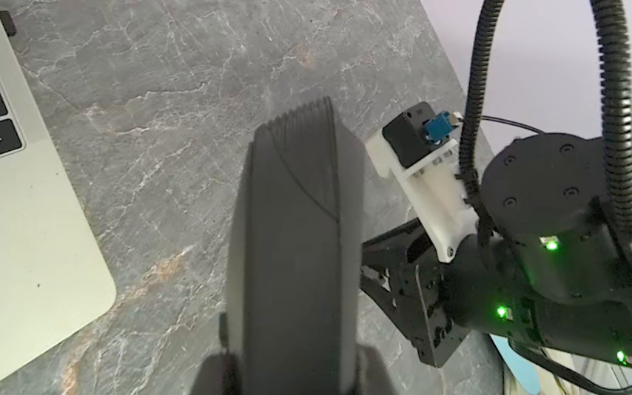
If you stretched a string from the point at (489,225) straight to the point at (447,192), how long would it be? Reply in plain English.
Close to 5.6 cm.
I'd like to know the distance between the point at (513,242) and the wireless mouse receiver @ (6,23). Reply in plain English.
Roughly 29.2 cm.
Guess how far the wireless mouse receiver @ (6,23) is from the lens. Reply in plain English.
Somewhere near 27.0 cm.
